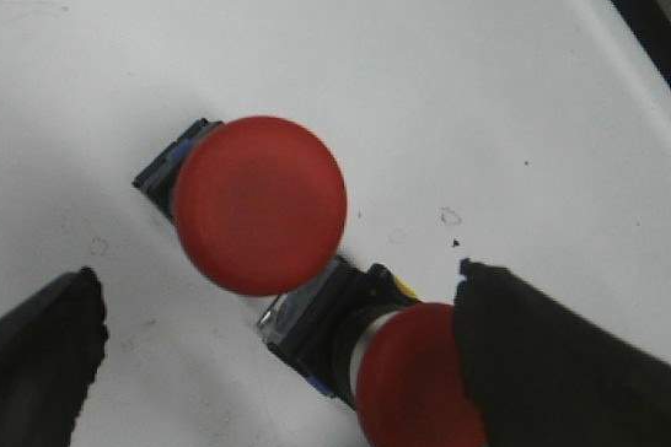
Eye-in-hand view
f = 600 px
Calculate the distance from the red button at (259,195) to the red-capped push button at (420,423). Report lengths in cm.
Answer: Around 6.5 centimetres, point to point.
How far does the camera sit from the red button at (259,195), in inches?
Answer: Estimated at 5.1 inches.
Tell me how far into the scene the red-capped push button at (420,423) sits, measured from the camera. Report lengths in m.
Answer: Looks like 0.139 metres.
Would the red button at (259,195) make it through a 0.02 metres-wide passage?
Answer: No
